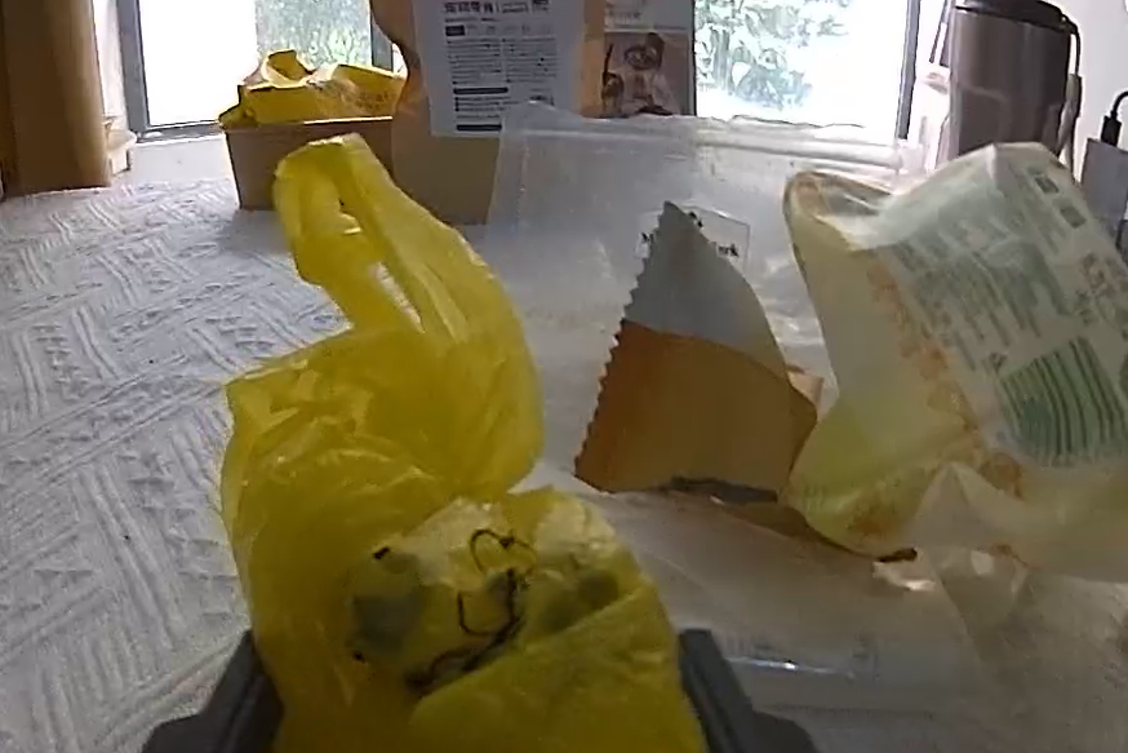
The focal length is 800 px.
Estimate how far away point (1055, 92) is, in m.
0.381
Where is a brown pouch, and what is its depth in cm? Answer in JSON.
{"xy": [484, 62], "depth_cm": 40.2}
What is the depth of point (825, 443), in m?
0.154
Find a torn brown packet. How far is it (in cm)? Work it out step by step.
Position in the image: (688, 386)
Edges: (615, 339), (812, 401)
Apparent size = √((812 − 615)² + (401 − 339)²) = 207 px
Physical size ≈ 4.7 cm
Depth = focal length × physical size ÷ apparent size = 800 × 4.7 ÷ 207 = 18.2 cm
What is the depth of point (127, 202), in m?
0.528
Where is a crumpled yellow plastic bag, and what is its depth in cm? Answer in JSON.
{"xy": [469, 721], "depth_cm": 8.0}
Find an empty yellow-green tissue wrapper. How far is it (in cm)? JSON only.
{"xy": [1013, 386], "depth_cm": 12.8}
